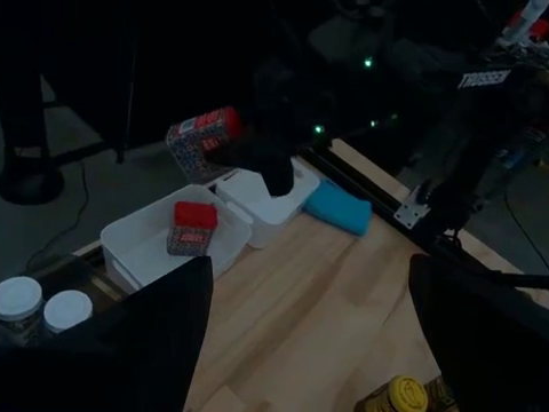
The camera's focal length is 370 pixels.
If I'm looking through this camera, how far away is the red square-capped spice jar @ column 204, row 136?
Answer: 16.8 in
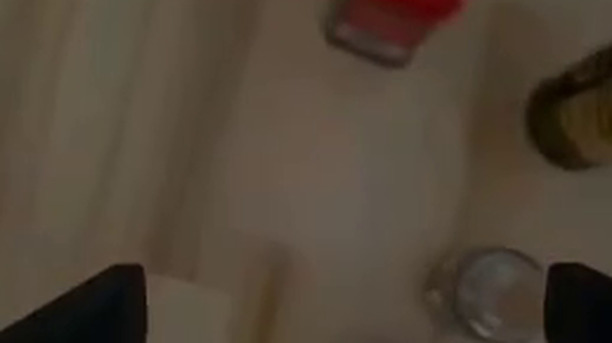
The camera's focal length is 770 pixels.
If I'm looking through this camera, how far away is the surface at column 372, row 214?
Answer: 14.3 in
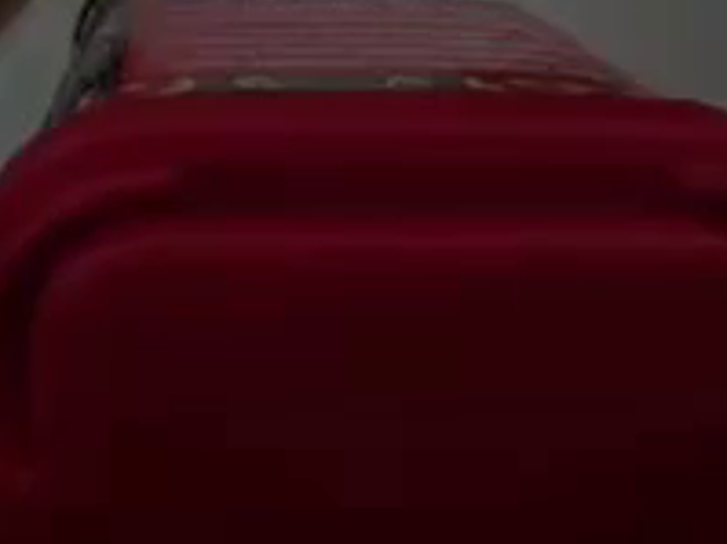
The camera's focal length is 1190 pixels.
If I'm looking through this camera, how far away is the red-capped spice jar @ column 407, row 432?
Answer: 2.5 in
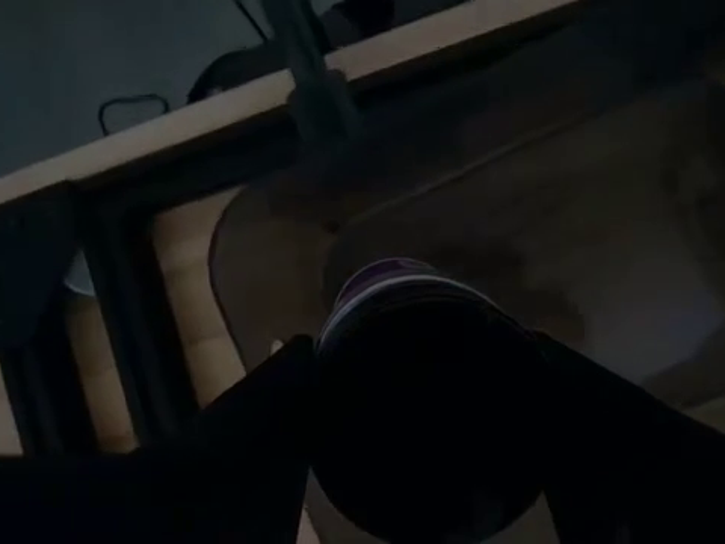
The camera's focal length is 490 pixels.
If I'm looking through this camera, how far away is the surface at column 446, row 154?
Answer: 7.7 in
